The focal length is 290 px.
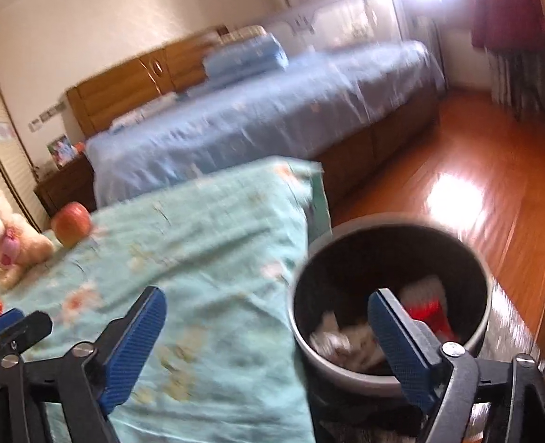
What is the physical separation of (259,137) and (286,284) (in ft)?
1.94

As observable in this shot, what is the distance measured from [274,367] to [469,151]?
4.883 feet

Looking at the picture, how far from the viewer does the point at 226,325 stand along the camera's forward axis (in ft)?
0.79

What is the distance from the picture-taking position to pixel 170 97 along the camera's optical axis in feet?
7.00

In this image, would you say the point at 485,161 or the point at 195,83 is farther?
the point at 195,83

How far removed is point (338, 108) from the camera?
936 millimetres

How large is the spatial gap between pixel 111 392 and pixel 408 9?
79.81 inches

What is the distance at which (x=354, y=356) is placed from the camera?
11.36 inches

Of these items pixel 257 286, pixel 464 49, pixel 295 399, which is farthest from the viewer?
pixel 464 49

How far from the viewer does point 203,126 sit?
2.478ft

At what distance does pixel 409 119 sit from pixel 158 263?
137.3 cm

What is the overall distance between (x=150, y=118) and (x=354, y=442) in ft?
6.63

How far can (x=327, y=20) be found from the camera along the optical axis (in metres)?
1.73

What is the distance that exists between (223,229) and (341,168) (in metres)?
0.79

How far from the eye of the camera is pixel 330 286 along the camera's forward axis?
323 millimetres

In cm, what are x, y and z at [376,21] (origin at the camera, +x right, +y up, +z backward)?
(68.7, 128.6, -146.2)

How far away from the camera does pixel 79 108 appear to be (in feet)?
6.43

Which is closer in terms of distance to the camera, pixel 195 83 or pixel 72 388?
pixel 72 388

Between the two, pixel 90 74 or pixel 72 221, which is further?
pixel 90 74

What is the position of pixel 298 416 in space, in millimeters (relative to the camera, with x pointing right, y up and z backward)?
(19, -138, -170)

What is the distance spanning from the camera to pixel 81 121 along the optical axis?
199.7cm

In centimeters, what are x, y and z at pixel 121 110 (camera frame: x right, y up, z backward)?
(-133.7, 98.0, -218.5)

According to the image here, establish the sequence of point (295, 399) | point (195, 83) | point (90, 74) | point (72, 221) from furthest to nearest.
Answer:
point (195, 83) → point (90, 74) → point (72, 221) → point (295, 399)
